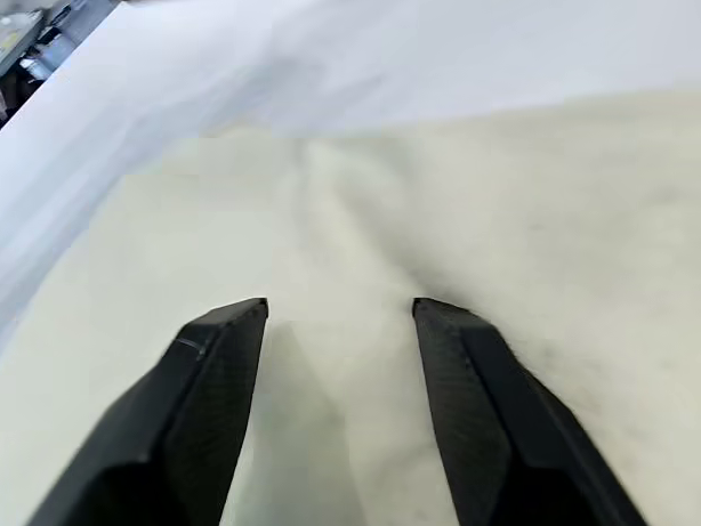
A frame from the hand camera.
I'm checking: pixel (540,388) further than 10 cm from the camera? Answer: no
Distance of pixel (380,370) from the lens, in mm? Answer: 91 mm
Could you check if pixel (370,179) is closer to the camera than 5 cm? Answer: no
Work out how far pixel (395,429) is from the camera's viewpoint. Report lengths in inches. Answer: 3 in
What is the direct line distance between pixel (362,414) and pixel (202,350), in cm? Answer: 4 cm
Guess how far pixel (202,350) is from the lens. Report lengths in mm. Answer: 65 mm
